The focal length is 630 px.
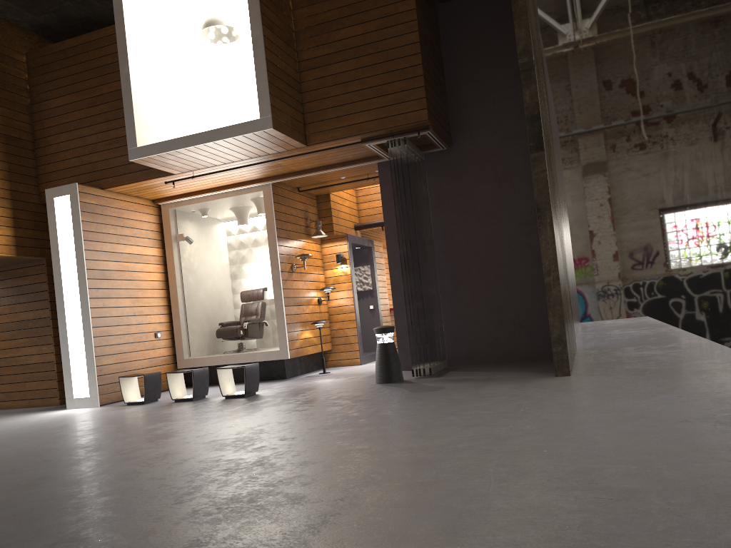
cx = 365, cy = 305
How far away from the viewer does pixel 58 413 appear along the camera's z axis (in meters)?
8.30

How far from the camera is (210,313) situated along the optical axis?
11.1m

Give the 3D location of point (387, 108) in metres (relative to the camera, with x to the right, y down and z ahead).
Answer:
(0.27, -2.40, 7.67)

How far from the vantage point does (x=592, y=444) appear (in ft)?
11.3

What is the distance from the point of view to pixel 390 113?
7.66 metres

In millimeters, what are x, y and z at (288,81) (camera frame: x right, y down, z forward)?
(-940, -2742, 7741)

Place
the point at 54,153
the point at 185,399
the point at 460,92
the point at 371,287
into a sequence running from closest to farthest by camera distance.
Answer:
the point at 185,399
the point at 460,92
the point at 54,153
the point at 371,287

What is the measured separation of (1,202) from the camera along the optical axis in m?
8.87

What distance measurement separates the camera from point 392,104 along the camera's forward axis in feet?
25.1

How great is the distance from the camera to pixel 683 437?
3.36m

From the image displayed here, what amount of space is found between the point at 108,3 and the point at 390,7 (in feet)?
14.4

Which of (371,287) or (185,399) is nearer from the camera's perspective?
(185,399)

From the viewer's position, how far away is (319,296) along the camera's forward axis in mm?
10915

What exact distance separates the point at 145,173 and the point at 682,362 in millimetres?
7211

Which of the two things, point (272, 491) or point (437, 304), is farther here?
point (437, 304)

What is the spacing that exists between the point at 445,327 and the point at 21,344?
6.46 metres

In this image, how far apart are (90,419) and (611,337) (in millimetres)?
8454

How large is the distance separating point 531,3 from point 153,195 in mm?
6072

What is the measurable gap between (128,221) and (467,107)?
5279mm

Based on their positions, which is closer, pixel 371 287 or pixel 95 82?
pixel 95 82

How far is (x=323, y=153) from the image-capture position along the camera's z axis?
8.43 metres

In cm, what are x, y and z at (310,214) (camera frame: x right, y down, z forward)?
(-95, -158, 1095)

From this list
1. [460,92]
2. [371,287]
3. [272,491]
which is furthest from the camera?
[371,287]
